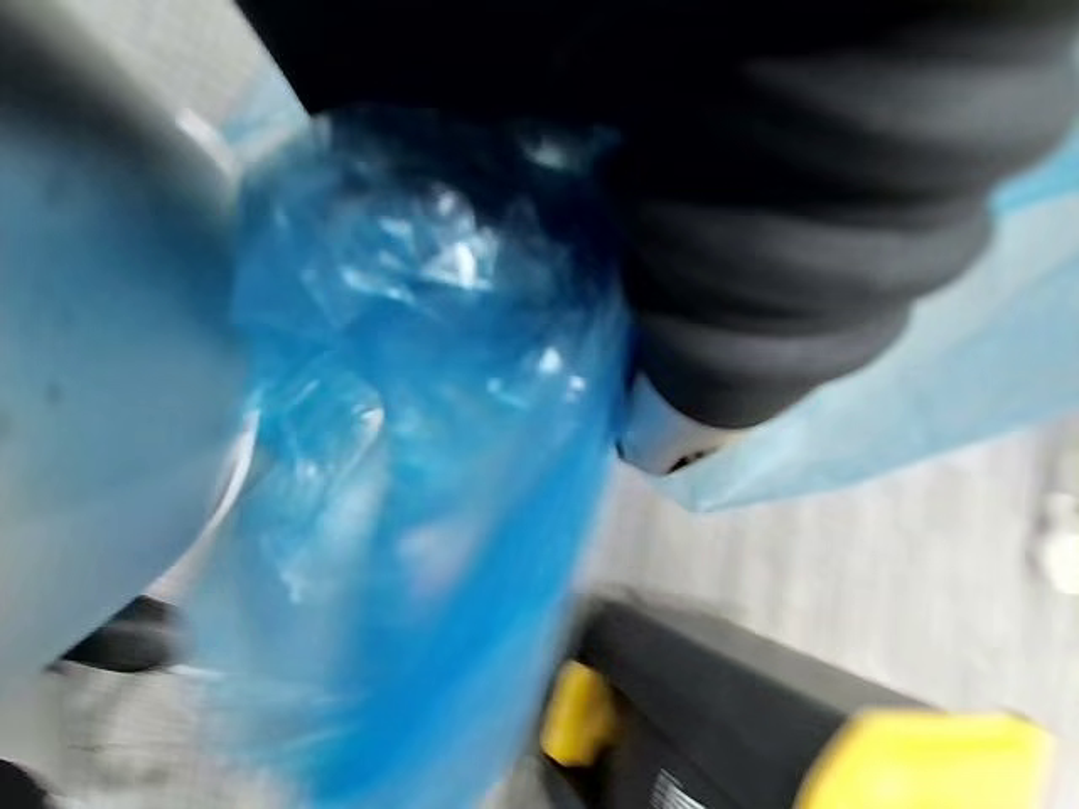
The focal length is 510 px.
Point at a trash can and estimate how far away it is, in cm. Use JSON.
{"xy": [759, 740], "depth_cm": 42.3}
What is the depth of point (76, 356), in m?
0.101
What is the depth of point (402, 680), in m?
0.091
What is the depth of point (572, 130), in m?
0.060
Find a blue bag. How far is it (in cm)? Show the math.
Pixel: (407, 489)
Endpoints: (259, 445), (600, 488)
Size in the image = √((600 − 259)² + (488 − 445)²) = 344 px
True size ≈ 5.4 cm
Distance from the camera = focal length × true size ÷ size in the image = 510 × 5.4 ÷ 344 = 8.0 cm
